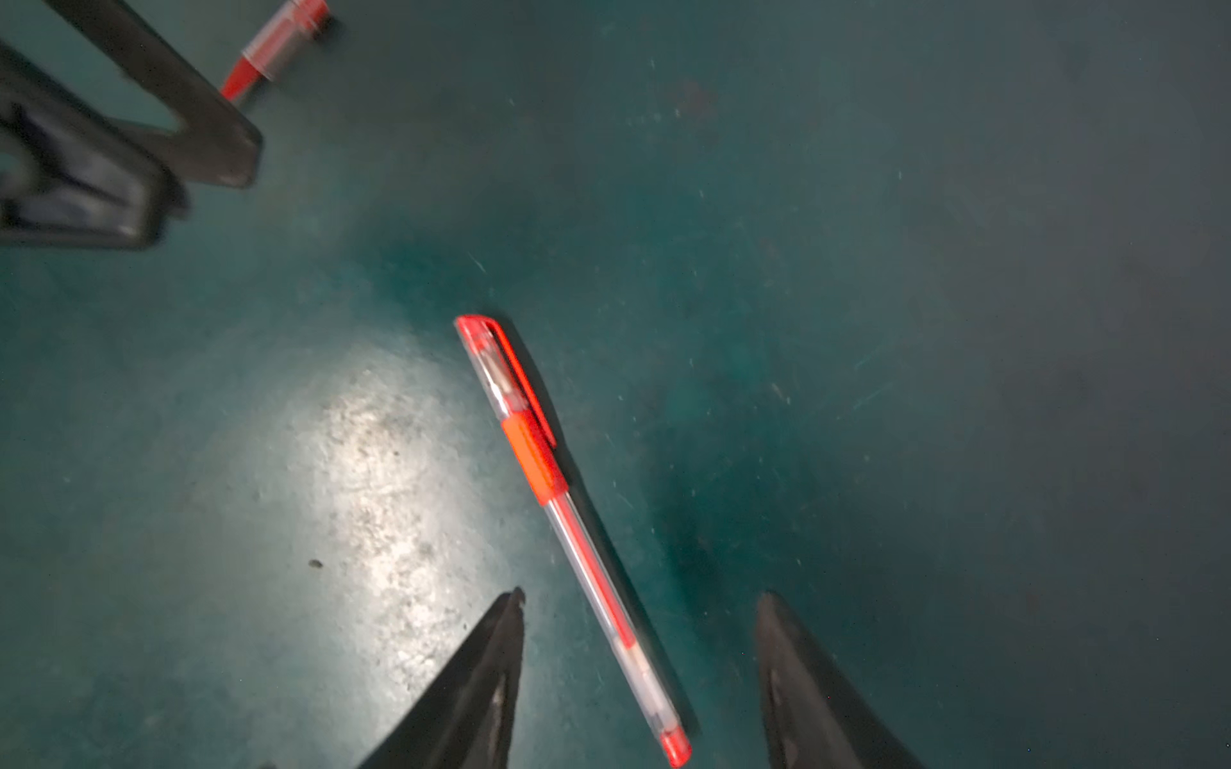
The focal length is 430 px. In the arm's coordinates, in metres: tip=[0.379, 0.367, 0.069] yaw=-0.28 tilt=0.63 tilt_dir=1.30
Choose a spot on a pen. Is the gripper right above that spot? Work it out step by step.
Pen: pixel (502, 375)
Going straight down, the gripper lands at: (631, 561)
Gap right in the picture ≈ -0.045 m
Gap up in the picture ≈ 0.058 m
Picture right, in the arm's axes = (cos(yaw), sin(yaw)) = (cos(-0.28), sin(-0.28)) = (0.961, -0.276)
Picture up, in the arm's axes = (-sin(yaw), cos(yaw)) = (0.276, 0.961)
Move = gap right × picture right + gap up × picture up = -0.045 × (0.961, -0.276) + 0.058 × (0.276, 0.961) = (-0.027, 0.068) m
Target = tip + move = (0.379, 0.367) + (-0.027, 0.068) = (0.352, 0.435) m
Distance to move = √((-0.027)² + 0.068²) = 0.073 m
Lined up (within 0.02 m)? 0.073 ≥ 0.02, so no
